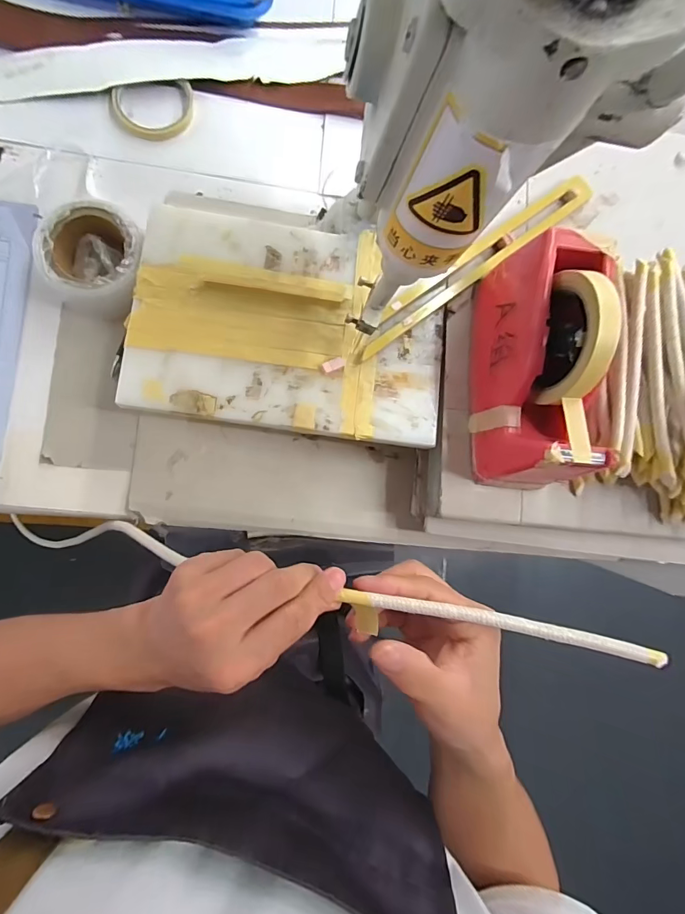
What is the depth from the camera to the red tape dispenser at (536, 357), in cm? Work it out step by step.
Edge pixels: (549, 228), (534, 488)
True span parallel to the image plane: about 21.8 cm
Span in pixels = sqrt((549 - 534)^2 + (488 - 228)^2) = 260 px
Focal length: about 410 px
Depth = focal length * true span / span in pixels = 410 * 21.8 / 260 = 34.4 cm
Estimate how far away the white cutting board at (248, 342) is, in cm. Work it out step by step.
Edge pixels: (132, 299), (443, 345)
True span parallel to the image plane: about 30.1 cm
Span in pixels = sqrt((443 - 132)^2 + (345 - 299)^2) = 314 px
Depth = focal length * true span / span in pixels = 410 * 30.1 / 314 = 39.3 cm
